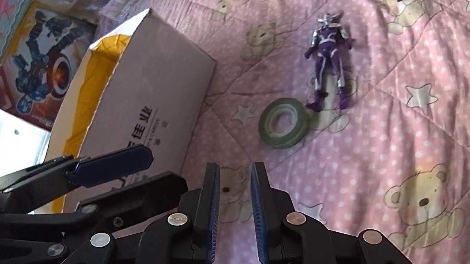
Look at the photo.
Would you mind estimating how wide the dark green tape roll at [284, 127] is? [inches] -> 2.0 inches
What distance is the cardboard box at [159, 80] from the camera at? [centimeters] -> 26.2 centimeters
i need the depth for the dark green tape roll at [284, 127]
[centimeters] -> 22.9 centimeters
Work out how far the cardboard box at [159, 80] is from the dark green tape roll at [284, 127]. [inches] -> 5.5 inches
